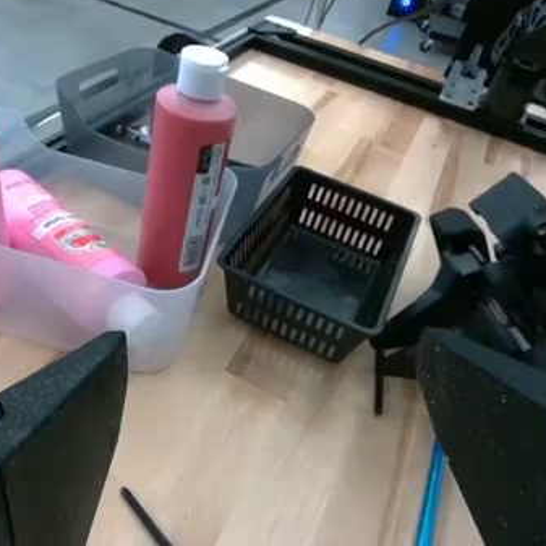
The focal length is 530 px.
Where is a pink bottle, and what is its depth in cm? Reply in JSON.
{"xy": [195, 109], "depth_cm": 29.8}
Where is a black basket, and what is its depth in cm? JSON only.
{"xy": [313, 256], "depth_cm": 44.4}
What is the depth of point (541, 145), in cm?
68.4
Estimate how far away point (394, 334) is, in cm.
35.0
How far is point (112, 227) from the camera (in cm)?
42.4
